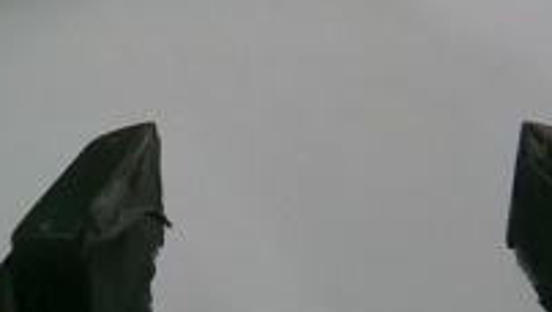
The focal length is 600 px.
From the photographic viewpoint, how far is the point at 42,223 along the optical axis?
7.3 centimetres

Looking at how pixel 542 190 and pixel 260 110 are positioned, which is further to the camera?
pixel 260 110

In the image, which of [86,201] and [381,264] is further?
[381,264]

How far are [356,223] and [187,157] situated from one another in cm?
7.8

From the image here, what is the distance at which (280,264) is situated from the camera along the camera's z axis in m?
0.233

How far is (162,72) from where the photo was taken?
11.15 inches

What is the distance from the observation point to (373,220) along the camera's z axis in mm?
239

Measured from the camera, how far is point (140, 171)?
9.2 centimetres

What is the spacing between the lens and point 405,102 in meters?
0.265

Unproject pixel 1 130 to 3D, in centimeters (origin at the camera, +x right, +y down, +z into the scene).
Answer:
(-12.6, -1.2, 27.5)

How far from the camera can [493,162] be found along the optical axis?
0.247m

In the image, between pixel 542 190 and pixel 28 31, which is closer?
pixel 542 190

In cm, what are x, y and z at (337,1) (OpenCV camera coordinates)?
(3.1, -7.8, 29.7)

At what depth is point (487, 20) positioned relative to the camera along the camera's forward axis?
0.932 feet

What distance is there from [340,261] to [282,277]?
2.3 centimetres

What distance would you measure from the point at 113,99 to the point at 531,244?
0.221 meters

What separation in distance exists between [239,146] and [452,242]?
97mm

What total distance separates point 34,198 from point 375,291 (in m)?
0.148

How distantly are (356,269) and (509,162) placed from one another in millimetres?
80

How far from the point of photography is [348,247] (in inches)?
9.22

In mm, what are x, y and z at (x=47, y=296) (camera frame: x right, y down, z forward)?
(-27, 17, 71)

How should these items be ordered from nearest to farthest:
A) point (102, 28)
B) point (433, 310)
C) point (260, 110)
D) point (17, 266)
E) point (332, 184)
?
point (17, 266)
point (433, 310)
point (332, 184)
point (260, 110)
point (102, 28)

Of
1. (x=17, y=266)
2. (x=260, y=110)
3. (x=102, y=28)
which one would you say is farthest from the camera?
(x=102, y=28)
